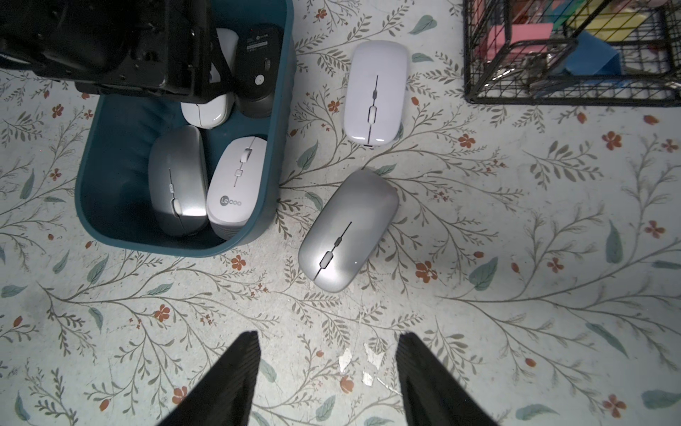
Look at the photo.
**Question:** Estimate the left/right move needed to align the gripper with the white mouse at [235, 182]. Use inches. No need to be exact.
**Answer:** Should be 4 in left.

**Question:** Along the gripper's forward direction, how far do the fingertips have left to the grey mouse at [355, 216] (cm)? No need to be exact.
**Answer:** Something like 12 cm.

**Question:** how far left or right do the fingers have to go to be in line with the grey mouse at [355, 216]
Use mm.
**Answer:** Estimate: 20 mm right.

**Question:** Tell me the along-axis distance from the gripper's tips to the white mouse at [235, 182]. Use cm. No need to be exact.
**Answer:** Approx. 14 cm.

